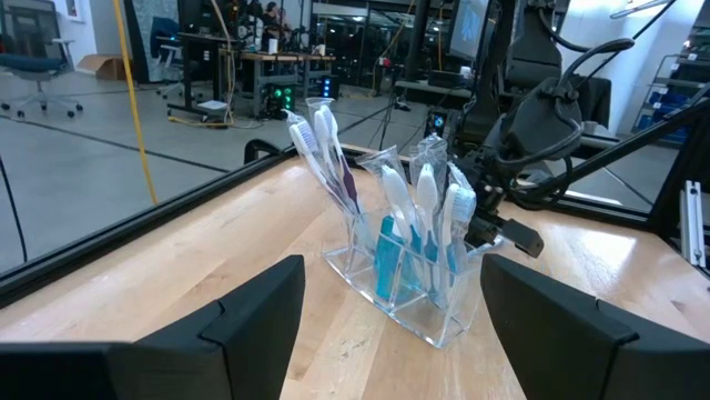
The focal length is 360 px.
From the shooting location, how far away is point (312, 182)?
63.1 cm

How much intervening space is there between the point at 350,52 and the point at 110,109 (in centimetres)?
252.1

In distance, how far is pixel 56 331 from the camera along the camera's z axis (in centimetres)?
28.8

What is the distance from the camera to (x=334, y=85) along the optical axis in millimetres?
4103

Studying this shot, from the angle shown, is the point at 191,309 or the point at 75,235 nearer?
the point at 191,309

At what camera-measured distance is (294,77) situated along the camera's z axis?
3782 mm

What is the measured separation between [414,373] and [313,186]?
385mm

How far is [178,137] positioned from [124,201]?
3.931ft

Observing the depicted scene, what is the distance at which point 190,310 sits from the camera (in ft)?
1.064

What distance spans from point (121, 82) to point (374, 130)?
144.98 inches

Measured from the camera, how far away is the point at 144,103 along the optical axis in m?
3.950

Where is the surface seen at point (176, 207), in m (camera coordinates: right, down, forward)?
(-0.240, 0.005, 0.473)

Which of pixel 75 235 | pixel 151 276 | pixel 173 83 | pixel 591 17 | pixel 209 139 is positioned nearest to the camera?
pixel 151 276

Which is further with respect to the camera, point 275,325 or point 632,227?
point 632,227

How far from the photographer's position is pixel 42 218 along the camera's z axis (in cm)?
174.9

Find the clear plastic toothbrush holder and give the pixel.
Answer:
(405, 293)

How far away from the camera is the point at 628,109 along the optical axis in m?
3.579

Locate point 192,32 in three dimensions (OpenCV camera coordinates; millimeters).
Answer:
(-1574, -1623, 3384)
